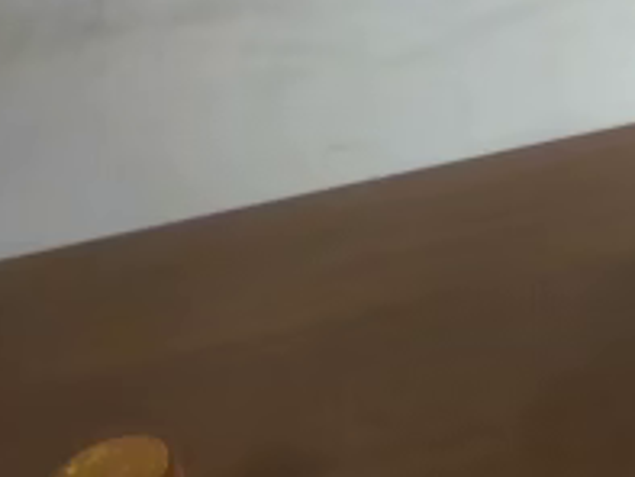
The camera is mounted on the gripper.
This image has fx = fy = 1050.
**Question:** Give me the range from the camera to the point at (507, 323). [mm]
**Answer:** About 453 mm.

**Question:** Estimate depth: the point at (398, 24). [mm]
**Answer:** Estimated at 588 mm.

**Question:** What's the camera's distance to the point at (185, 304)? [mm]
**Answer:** Estimated at 551 mm.

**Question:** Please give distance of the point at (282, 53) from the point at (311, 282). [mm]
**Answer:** Best guess: 138 mm.

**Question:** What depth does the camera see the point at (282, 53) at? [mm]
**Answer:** I'd estimate 598 mm.

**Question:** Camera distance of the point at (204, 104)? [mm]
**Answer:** Somewhere near 614 mm.

